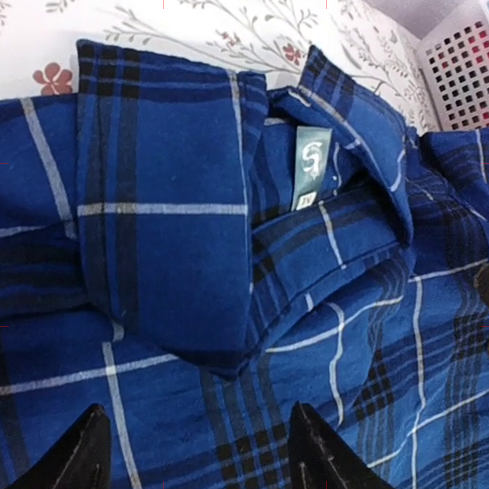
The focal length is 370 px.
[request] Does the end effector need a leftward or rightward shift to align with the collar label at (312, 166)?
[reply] right
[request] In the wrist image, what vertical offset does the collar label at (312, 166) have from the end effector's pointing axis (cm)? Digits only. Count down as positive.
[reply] -5.0
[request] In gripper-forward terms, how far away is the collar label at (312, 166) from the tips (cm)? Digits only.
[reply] 8.6
